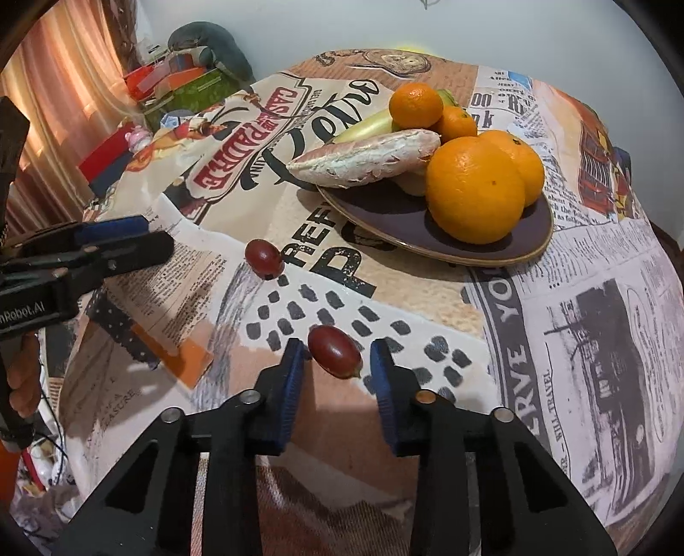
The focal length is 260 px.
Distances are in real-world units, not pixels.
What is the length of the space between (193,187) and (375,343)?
0.231 m

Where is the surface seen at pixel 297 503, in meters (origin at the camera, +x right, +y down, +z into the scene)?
(-0.016, 0.095, 0.084)

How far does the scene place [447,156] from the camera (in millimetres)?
123

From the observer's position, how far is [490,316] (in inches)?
4.91

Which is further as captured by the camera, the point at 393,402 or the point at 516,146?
the point at 516,146

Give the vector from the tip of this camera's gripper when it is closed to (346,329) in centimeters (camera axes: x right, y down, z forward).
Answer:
(0.5, -1.2, 0.7)

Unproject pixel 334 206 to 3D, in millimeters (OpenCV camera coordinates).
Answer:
(0, -45, 151)

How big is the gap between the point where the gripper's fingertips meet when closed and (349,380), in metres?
0.015

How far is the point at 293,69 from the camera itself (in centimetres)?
36.4

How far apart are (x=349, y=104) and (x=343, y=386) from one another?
326mm

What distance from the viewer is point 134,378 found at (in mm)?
122

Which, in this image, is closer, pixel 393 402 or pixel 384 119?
pixel 393 402

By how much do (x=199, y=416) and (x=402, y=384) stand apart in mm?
70

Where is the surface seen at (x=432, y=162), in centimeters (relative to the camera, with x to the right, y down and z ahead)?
(5.5, -6.8, 13.1)

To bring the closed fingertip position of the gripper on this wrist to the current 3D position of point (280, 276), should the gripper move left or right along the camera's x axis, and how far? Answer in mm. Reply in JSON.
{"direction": "left", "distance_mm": 34}

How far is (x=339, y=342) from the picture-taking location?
4.62 inches

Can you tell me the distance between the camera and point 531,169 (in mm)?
134

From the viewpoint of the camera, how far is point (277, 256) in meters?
0.160

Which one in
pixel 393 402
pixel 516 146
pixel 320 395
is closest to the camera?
pixel 393 402

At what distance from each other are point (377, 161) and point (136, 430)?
0.207 metres

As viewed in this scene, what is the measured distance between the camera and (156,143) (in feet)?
0.861

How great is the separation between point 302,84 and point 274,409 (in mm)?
469

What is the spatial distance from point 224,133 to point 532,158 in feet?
1.080

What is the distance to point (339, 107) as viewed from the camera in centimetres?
28.2

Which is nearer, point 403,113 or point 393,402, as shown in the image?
point 393,402

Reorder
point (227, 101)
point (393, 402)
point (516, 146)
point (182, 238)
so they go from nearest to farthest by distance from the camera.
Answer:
point (393, 402) → point (516, 146) → point (182, 238) → point (227, 101)

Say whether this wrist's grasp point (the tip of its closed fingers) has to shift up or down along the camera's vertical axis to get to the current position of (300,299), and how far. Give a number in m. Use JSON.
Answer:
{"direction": "up", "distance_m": 0.027}
